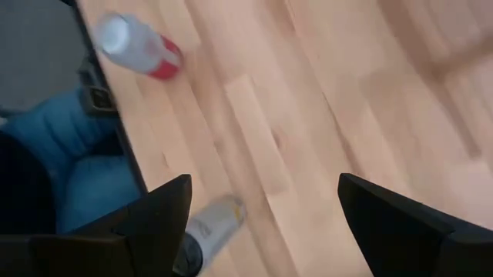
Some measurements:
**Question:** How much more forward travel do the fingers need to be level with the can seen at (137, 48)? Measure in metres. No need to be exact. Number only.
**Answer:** 0.24

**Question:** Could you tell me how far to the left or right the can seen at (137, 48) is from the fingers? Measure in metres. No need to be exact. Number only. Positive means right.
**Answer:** -0.15

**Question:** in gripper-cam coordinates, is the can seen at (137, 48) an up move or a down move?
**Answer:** up

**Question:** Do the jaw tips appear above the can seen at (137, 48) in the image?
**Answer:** no

